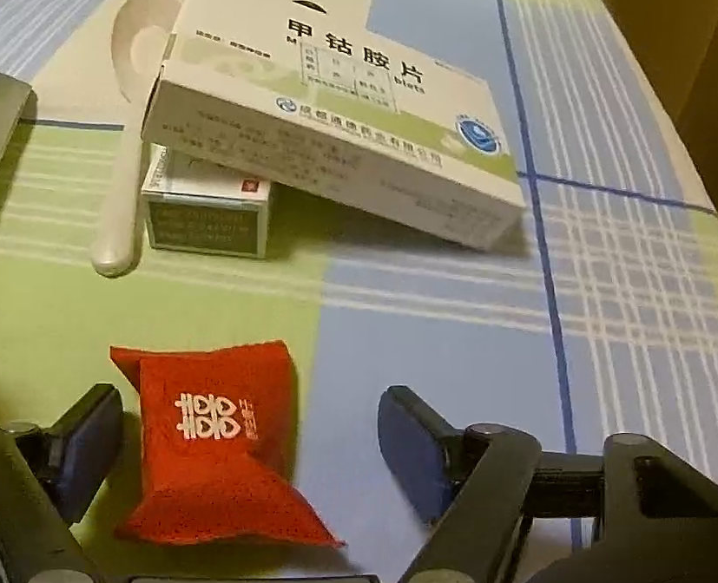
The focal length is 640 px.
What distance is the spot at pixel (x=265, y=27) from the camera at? roughly 19.8 centimetres
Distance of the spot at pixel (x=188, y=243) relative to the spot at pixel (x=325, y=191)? roughly 4.7 centimetres
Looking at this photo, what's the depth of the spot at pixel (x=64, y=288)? roughly 18.9 centimetres
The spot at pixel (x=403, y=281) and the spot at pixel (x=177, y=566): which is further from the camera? the spot at pixel (x=403, y=281)
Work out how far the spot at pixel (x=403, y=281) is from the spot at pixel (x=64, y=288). roughly 10.8 centimetres
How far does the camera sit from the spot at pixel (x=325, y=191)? roughly 19.7 centimetres
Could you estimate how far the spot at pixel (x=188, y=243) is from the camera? roughly 20.1 centimetres
